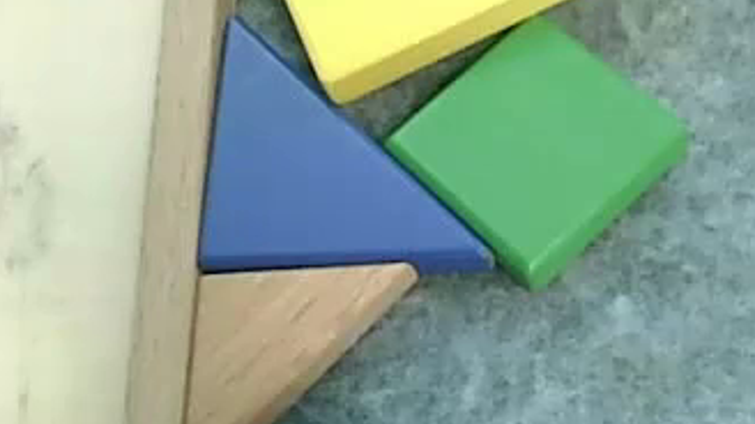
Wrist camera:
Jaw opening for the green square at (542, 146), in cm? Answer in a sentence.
A grasp on the green square at (542, 146) requires a jaw opening of about 3.4 cm.
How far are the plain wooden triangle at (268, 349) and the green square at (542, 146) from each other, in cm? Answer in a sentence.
The distance separating the plain wooden triangle at (268, 349) and the green square at (542, 146) is roughly 5.3 cm.
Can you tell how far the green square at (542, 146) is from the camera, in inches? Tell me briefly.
The depth of the green square at (542, 146) is 6.4 in.
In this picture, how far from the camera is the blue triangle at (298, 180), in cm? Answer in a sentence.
Looking through the camera, the blue triangle at (298, 180) is about 16.7 cm away.
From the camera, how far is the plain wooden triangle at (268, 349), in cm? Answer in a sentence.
In camera coordinates, the plain wooden triangle at (268, 349) has a depth of 15.8 cm.
